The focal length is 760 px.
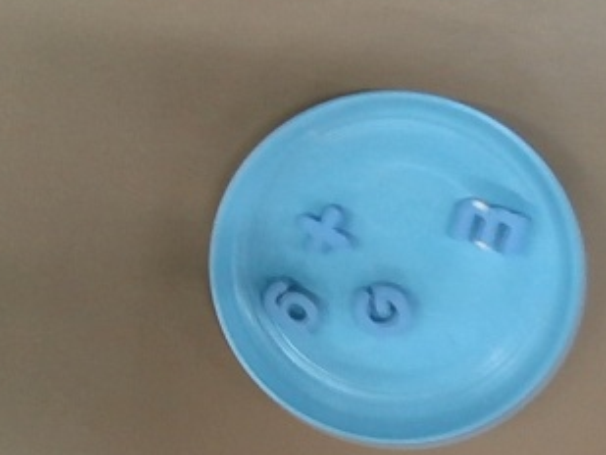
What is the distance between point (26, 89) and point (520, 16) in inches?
10.59

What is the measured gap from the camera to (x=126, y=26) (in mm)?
418

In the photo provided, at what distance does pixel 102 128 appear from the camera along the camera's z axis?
435 mm

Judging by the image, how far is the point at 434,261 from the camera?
415mm

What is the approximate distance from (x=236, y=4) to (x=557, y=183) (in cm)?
18.8

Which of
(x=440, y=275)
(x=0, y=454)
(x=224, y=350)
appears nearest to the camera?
(x=440, y=275)

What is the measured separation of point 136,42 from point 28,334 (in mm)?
194

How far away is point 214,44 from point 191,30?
14 mm

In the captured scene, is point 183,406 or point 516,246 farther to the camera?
point 183,406

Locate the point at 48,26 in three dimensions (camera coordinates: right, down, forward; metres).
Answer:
(-0.136, -0.107, 0.425)

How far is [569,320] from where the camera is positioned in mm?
386

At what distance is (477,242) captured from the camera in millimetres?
405

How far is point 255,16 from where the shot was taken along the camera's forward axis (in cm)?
40.4

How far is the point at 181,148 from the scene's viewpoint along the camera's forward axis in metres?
0.430

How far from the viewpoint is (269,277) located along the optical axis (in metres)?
0.433

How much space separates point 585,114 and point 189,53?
20.9 cm

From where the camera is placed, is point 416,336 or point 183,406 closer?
point 416,336

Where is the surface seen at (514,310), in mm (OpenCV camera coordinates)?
(117, 46, 411)

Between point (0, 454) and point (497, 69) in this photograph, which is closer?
point (497, 69)

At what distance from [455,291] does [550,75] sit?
12.4cm

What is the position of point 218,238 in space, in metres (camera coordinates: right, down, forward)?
(-0.045, 0.006, 0.414)

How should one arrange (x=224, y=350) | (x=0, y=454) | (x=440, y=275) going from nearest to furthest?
(x=440, y=275), (x=224, y=350), (x=0, y=454)

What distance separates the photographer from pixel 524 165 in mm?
381
